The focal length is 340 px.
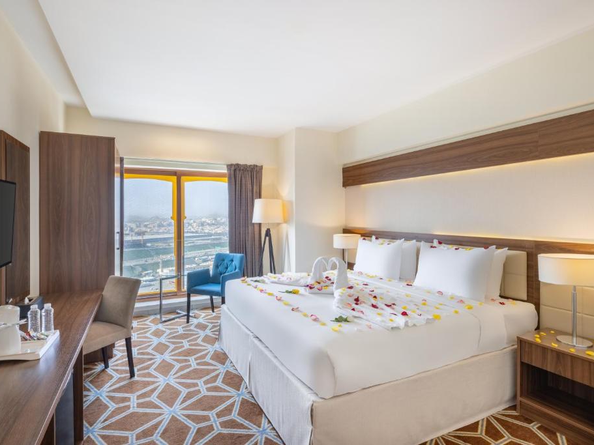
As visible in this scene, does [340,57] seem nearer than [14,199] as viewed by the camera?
No

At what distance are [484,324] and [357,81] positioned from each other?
2.40 metres

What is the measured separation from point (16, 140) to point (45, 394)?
210 cm

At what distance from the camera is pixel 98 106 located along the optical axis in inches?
154

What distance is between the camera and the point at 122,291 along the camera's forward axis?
9.51 ft

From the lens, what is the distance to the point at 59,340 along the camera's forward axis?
6.38ft

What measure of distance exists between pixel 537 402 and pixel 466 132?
2320 millimetres

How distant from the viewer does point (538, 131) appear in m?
2.72

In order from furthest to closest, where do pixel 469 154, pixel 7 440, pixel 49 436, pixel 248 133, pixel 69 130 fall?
pixel 248 133 → pixel 69 130 → pixel 469 154 → pixel 49 436 → pixel 7 440

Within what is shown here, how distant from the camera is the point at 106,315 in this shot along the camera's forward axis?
297 cm

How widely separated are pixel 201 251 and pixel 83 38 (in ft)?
11.1

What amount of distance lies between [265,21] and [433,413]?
9.19 ft

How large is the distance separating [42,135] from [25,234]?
100 centimetres

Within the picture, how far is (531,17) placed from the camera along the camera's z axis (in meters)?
2.26

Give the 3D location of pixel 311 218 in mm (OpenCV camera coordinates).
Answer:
(210, -57, 4958)

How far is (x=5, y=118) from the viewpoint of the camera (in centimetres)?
236

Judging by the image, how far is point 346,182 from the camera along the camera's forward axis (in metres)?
5.00

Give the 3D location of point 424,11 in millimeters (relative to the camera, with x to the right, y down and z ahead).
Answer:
(824, -1369, 2184)

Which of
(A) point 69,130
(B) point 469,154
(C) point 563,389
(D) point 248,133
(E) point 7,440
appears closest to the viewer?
(E) point 7,440

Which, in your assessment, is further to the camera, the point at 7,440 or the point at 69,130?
the point at 69,130

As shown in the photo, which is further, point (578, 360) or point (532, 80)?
point (532, 80)

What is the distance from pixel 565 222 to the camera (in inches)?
103

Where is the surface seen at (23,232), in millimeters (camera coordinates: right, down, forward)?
(-2251, 81, 2767)
